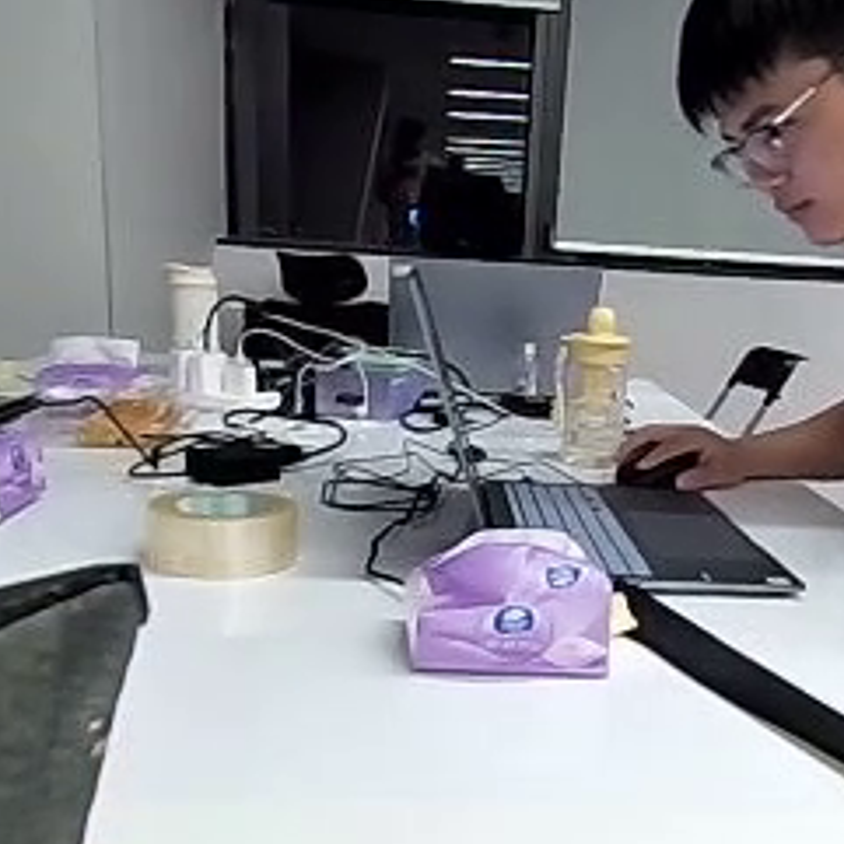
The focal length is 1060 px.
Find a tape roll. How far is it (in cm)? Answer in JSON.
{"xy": [204, 537], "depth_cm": 75.9}
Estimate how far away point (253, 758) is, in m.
0.514
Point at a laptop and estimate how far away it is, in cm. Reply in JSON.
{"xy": [656, 537], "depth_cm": 90.9}
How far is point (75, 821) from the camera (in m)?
0.091
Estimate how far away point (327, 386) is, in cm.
144.8
